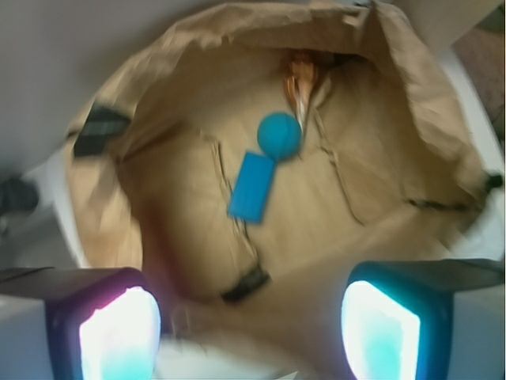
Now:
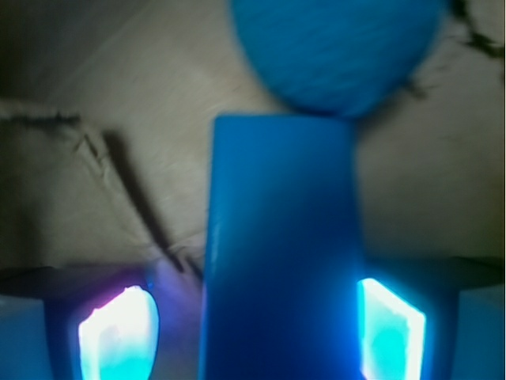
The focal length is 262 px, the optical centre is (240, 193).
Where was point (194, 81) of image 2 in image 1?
[244, 137]
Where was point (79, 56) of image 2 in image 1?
[216, 119]
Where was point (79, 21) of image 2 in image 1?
[219, 110]
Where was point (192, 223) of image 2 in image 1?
[232, 173]
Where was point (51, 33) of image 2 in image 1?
[210, 109]
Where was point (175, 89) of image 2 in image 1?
[239, 138]
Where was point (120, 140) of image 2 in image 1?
[220, 146]
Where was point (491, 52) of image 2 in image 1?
[327, 154]
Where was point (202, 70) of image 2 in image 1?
[247, 135]
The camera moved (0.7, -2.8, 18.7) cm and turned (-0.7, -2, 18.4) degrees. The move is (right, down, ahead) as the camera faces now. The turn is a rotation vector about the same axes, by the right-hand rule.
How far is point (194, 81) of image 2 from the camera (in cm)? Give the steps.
Match in image 1: (244, 137)
Lens distortion: small
With the camera's turn undone = (244, 137) rotated by (0.7, 2, -18.4) degrees = (235, 134)
Disparity in y = 134 - 81 = 53 px
Pixels from centre = 134 - 193 = -59 px
Depth = (focal length * move down - pixels from centre * move ahead) / disparity = (262 * (-2.8) - (-59) * 18.7) / 53 = (-733.6 - (-1103.3)) / 53 = 369.7 / 53 = 7.0 cm
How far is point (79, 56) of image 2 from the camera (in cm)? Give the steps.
Match in image 1: (216, 119)
Lens distortion: too large to triangulate
Depth ~ 6.8 cm
